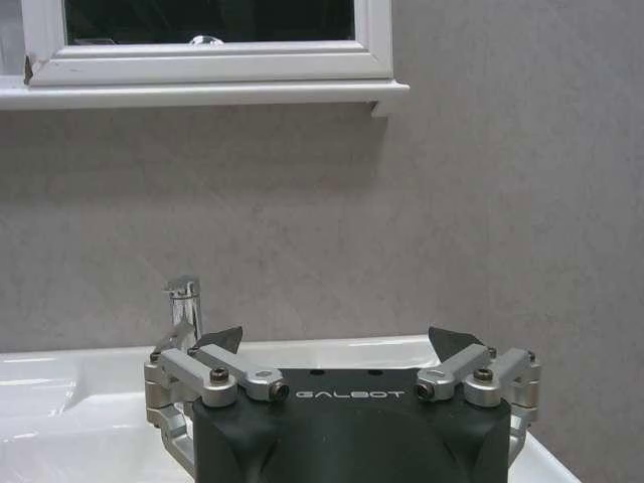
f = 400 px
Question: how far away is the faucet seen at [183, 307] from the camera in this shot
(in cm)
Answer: 55.6

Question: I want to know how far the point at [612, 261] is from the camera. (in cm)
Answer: 67.4

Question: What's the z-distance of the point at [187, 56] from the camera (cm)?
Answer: 51.3

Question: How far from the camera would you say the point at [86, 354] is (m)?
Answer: 0.628

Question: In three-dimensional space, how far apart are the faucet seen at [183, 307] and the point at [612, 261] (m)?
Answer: 0.712

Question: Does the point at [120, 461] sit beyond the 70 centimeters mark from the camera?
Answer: nope

